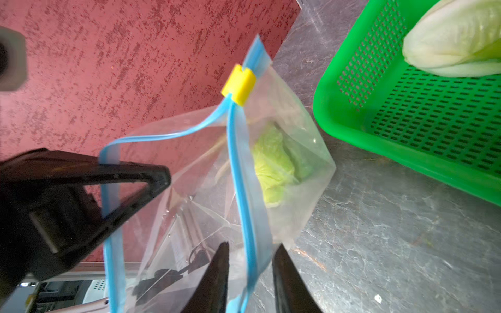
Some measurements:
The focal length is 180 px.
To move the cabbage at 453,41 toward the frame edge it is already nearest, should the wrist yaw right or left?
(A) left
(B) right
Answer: A
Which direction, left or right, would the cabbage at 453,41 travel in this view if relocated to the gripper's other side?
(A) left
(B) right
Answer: A
